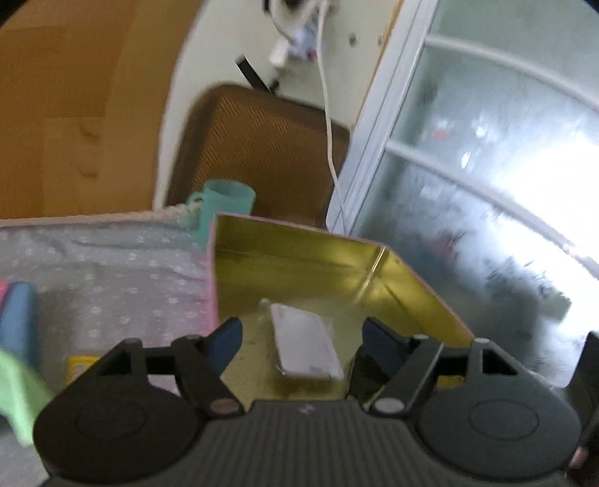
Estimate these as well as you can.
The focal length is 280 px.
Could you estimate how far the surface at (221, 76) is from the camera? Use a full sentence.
The camera is separated from the surface at (221, 76) by 32.3 centimetres.
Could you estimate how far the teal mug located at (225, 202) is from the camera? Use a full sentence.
The camera is separated from the teal mug located at (225, 202) by 38.0 centimetres.
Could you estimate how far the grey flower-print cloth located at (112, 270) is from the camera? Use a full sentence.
The camera is separated from the grey flower-print cloth located at (112, 270) by 29.1 centimetres.
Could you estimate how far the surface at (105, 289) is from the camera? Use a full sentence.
The camera is separated from the surface at (105, 289) by 25.7 centimetres.
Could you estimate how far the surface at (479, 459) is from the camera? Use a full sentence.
The camera is separated from the surface at (479, 459) by 3.6 centimetres.
